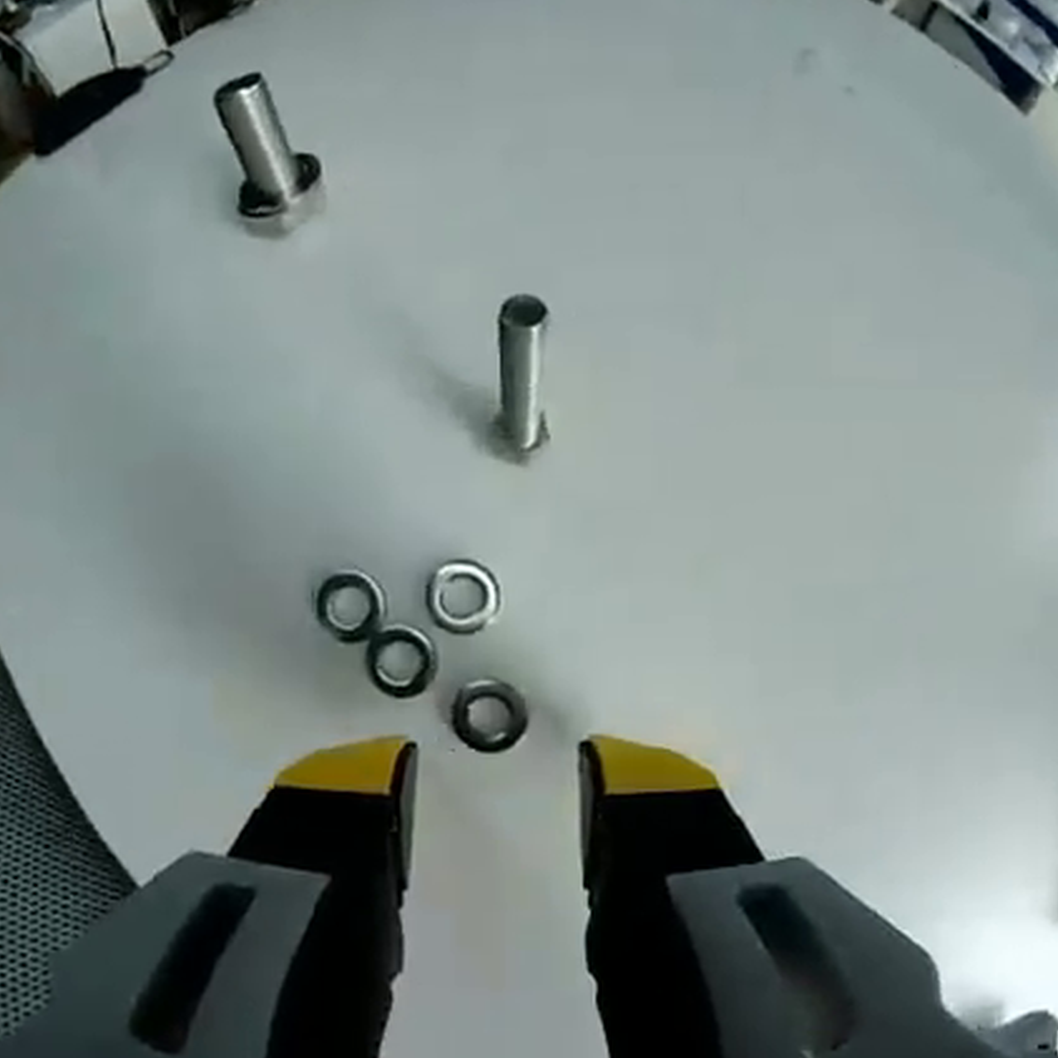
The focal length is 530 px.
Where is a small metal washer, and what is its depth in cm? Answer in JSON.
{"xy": [453, 571], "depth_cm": 13.8}
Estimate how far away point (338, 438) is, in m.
0.152
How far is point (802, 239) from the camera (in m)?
0.169
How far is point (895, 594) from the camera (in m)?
0.129
